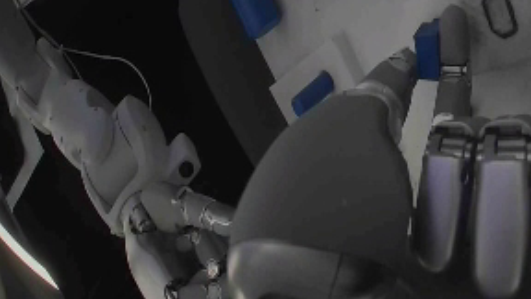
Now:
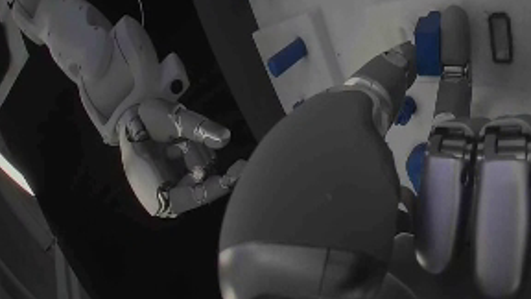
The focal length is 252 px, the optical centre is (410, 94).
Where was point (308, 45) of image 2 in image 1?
[335, 75]
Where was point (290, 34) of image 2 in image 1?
[312, 70]
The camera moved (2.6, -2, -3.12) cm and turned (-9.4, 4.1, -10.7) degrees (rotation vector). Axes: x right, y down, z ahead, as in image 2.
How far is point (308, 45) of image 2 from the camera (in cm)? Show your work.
Match in image 1: (335, 75)
Lens distortion: too large to triangulate
Estimated depth ≈ 22.6 cm
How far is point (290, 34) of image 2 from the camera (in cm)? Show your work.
Match in image 1: (312, 70)
Lens distortion: too large to triangulate
Estimated depth ≈ 23.5 cm
